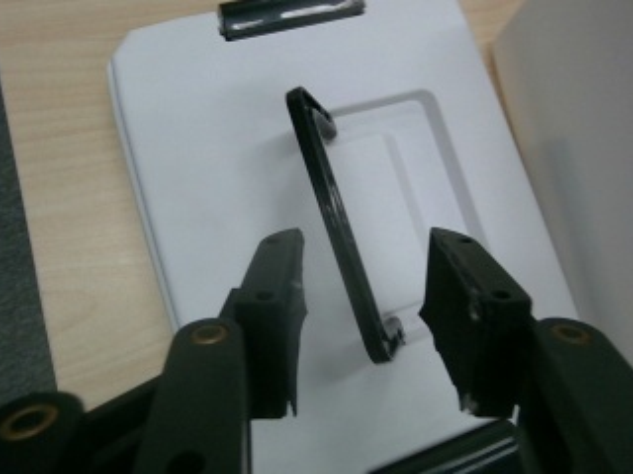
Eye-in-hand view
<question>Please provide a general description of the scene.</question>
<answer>The photograph looks down on a pale panel with black fittings, resting on a light wood-coloured surface. Two dark gripper fingers with brass-coloured fasteners extend from the bottom of the view. A plain, pale surface rises along the right side, and a dark grey area is visible at the left edge.</answer>
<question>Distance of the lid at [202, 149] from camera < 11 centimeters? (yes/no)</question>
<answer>No.</answer>
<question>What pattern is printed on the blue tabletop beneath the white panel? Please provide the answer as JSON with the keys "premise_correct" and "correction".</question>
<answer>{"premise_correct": false, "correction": "The surface beneath the white panel is not blue; it is a light, wood-coloured surface."}</answer>
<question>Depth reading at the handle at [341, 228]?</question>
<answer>Depth: 15.1 centimeters.</answer>
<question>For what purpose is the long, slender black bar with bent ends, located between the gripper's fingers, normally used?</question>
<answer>Gripping to lift or pull</answer>
